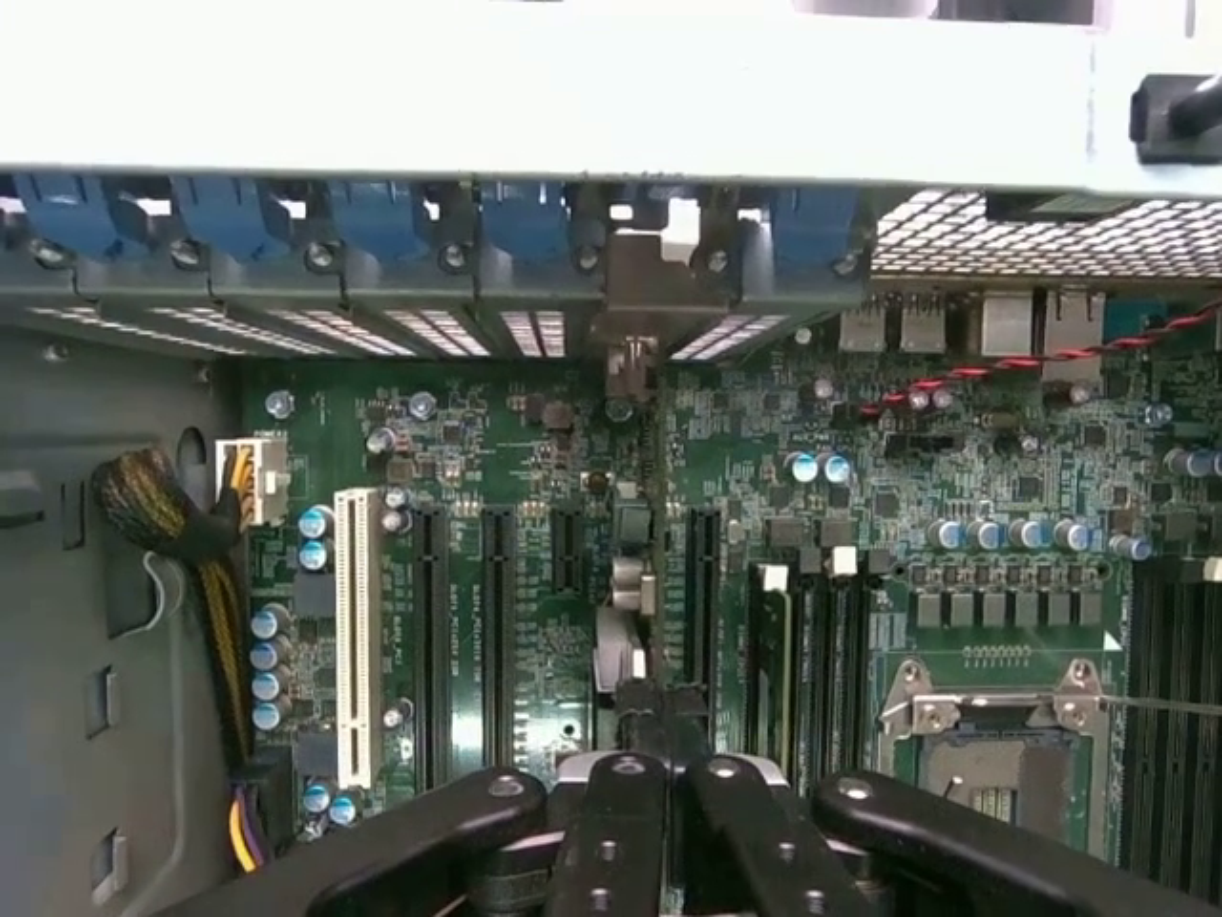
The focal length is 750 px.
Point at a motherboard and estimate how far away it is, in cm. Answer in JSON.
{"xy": [888, 587], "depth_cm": 23.4}
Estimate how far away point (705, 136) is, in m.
0.076
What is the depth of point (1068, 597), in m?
0.230
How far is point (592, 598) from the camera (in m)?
0.229
